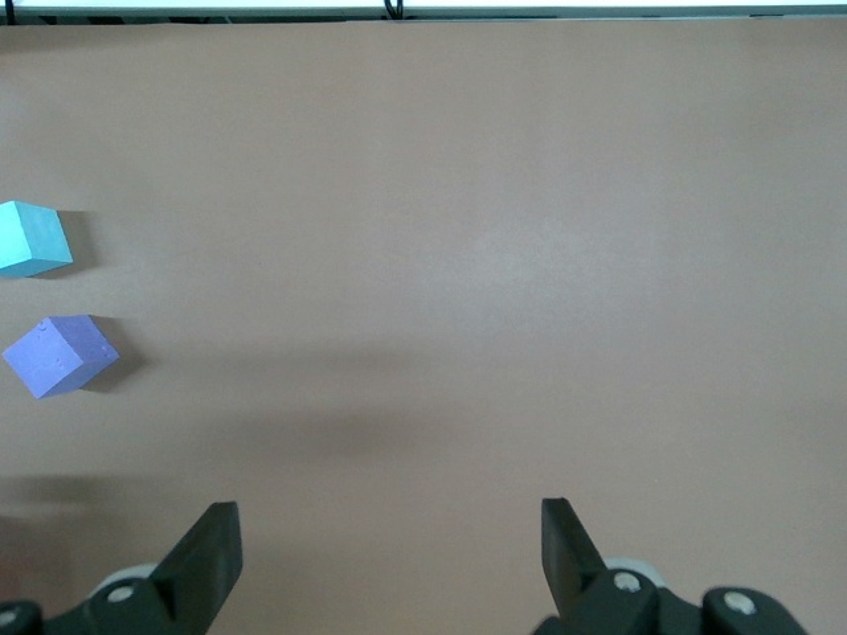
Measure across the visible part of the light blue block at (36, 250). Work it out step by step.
True size ~ 7.1 cm
Edges: (36, 207), (36, 274)
Size in pixels = 274 - 207 = 67 px
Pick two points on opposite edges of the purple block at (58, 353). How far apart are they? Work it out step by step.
True size ~ 7.4 cm
Edges: (38, 326), (82, 384)
Size in pixels = sqrt((82 - 38)**2 + (384 - 326)**2) = 73 px
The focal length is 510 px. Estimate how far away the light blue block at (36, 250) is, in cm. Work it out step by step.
Depth = focal length * true size / size in pixels = 510 * 7.1 / 67 = 54.0 cm
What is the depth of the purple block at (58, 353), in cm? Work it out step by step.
Depth = focal length * true size / size in pixels = 510 * 7.4 / 73 = 51.7 cm
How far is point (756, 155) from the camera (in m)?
0.55
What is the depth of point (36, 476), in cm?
57.6
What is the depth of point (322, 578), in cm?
57.4
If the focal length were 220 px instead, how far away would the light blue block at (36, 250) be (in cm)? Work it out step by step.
Depth = focal length * true size / size in pixels = 220 * 7.1 / 67 = 23.3 cm
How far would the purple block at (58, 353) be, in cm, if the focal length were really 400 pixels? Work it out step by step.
Depth = focal length * true size / size in pixels = 400 * 7.4 / 73 = 40.5 cm
